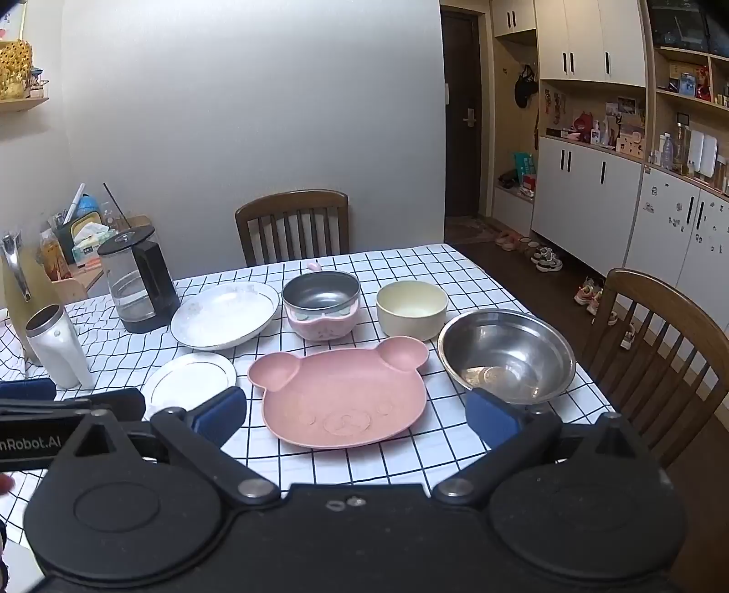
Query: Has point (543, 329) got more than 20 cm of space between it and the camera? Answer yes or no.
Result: yes
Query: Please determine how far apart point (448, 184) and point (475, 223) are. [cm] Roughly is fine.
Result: approx 46 cm
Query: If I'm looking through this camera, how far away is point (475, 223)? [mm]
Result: It's 3059 mm away.
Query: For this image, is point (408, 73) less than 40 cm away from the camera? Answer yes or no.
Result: no
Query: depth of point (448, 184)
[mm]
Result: Looks like 2952 mm.
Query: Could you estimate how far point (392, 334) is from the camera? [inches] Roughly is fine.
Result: About 20 in.
